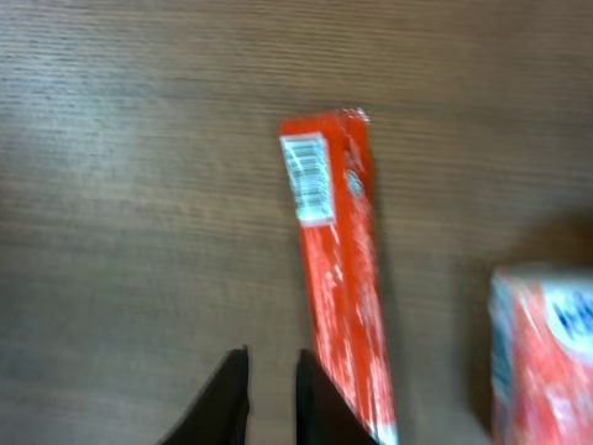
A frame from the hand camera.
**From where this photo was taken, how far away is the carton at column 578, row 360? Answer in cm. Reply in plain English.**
The distance from the camera to the carton at column 578, row 360 is 13.3 centimetres.

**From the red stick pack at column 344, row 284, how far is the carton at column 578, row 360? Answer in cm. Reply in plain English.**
The actual distance between the red stick pack at column 344, row 284 and the carton at column 578, row 360 is close to 7.7 centimetres.

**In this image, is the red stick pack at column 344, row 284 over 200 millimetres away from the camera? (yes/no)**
no

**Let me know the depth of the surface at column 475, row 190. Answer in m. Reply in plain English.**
The surface at column 475, row 190 is at a depth of 0.159 metres.

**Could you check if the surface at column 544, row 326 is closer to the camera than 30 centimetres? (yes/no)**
yes

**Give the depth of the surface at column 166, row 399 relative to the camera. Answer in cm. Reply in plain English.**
In this image, the depth of the surface at column 166, row 399 is roughly 17.6 centimetres.

